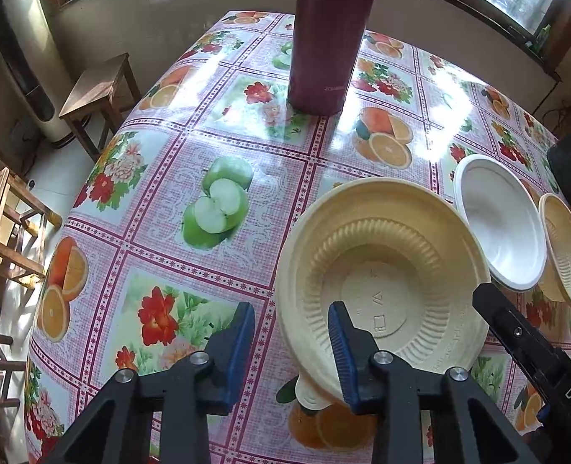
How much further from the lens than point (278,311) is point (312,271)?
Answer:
around 0.041 m
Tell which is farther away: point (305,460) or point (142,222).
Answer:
point (142,222)
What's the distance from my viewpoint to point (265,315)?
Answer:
around 0.167 m
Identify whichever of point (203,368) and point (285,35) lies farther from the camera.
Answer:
point (285,35)
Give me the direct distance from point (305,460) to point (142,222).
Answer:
around 0.218 m
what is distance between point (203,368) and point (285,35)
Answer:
around 0.426 m
